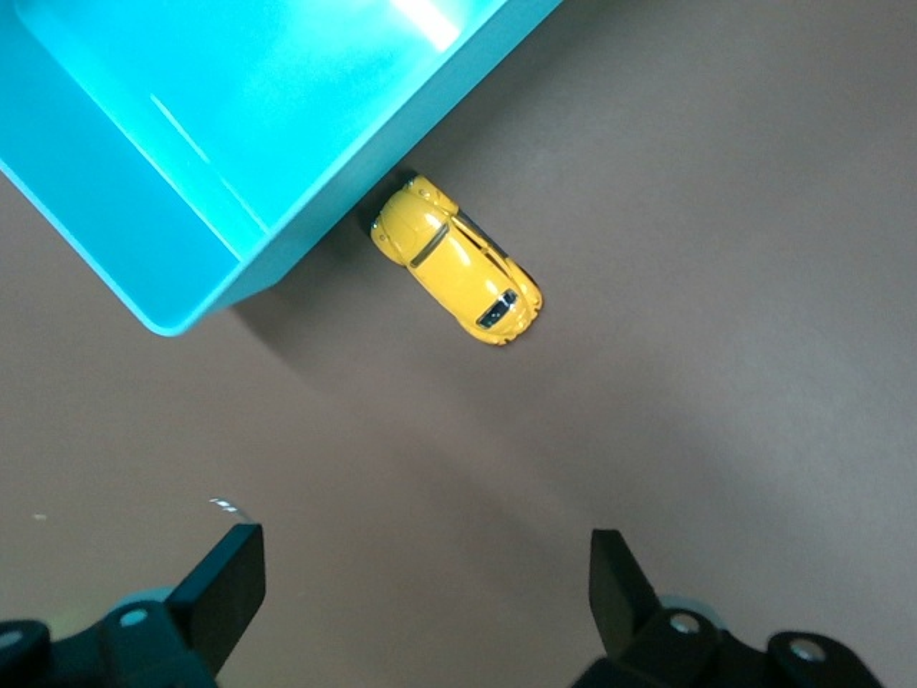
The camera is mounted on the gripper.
My fingers reach the car once I move 0.3 inches to the right, 3.6 inches up and 5.7 inches forward.
